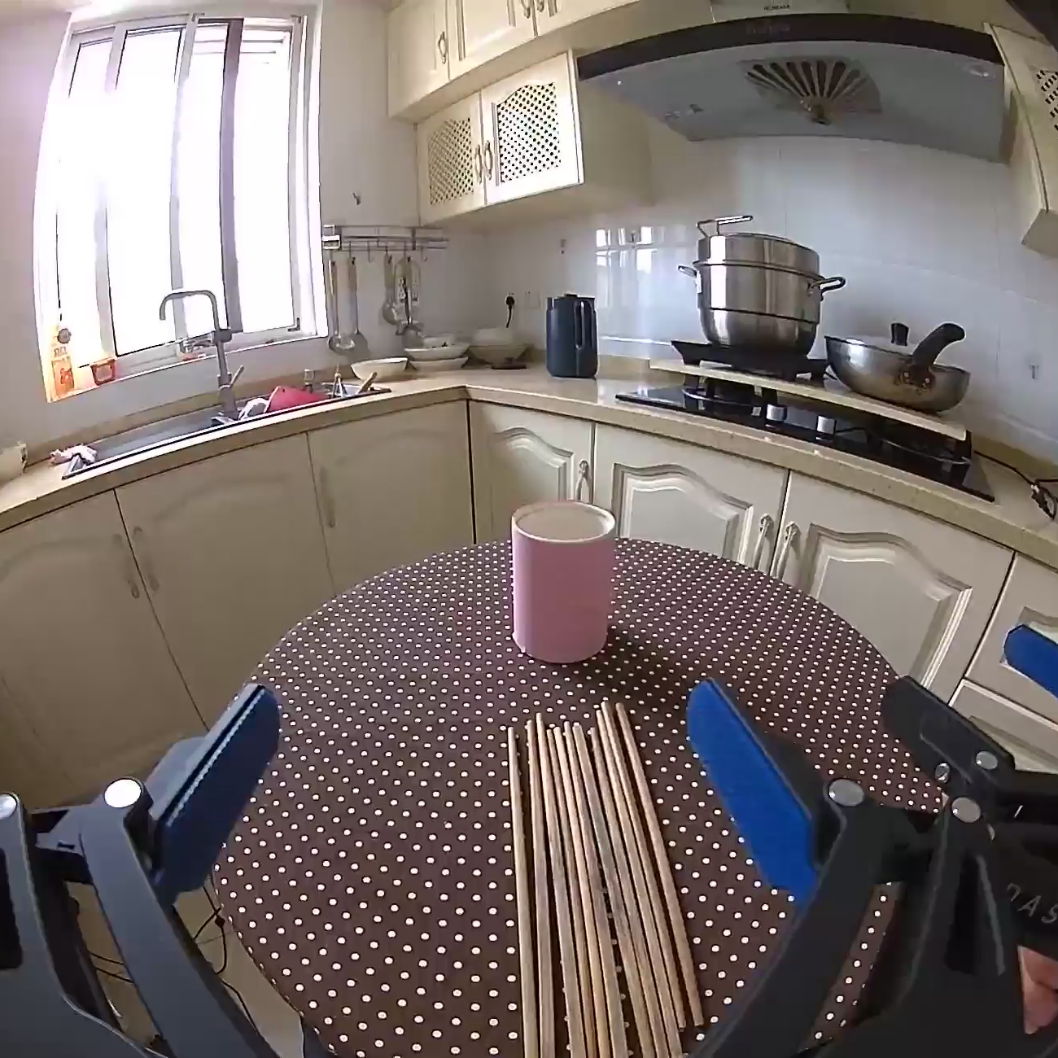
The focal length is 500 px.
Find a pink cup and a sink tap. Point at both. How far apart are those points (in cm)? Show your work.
Pink cup: pixel (579, 618), depth: about 38.7 cm
Sink tap: pixel (226, 380), depth: about 122.7 cm
Difference across the image: about 95.0 cm
Depth difference = 122.7 - 38.7 = 84.0 cm
Straight-line distance = sqrt(difference across the image^2 + depth difference^2) = sqrt(95.0^2 + 84.0^2) = 126.8 cm
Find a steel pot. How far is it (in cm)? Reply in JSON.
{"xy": [877, 369], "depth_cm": 62.7}
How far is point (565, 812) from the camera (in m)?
0.269
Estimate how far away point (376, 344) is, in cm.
164.0
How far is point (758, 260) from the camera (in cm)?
75.3
